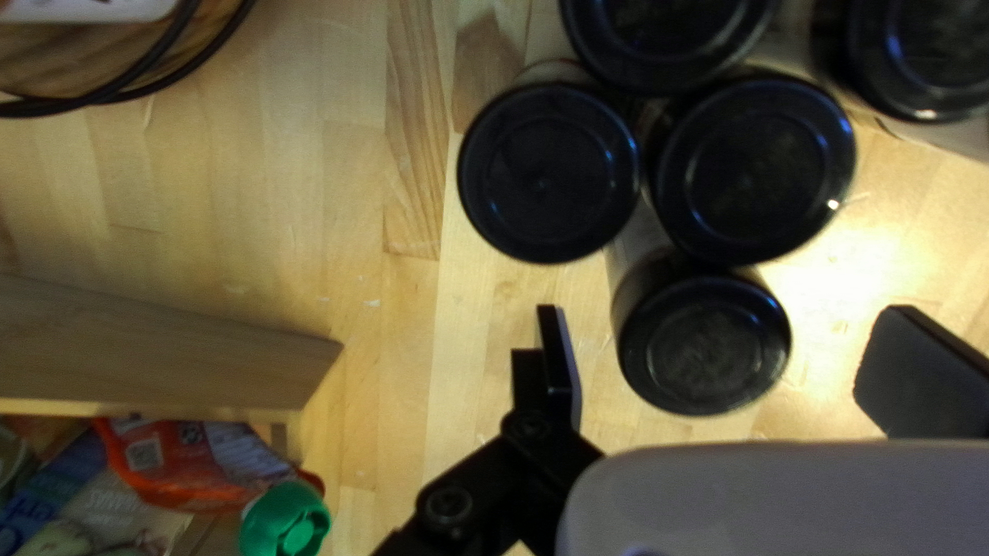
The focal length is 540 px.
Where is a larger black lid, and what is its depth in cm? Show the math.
Location: (657, 47)
Endpoints: (574, 47), (751, 47)
Span in pixels = 751 - 574 = 177 px
Actual span ~ 3.6 cm
Distance = focal length * actual span / span in pixels = 540 * 3.6 / 177 = 11.0 cm
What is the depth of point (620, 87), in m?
0.118
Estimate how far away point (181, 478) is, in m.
0.209
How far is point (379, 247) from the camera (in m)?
0.259
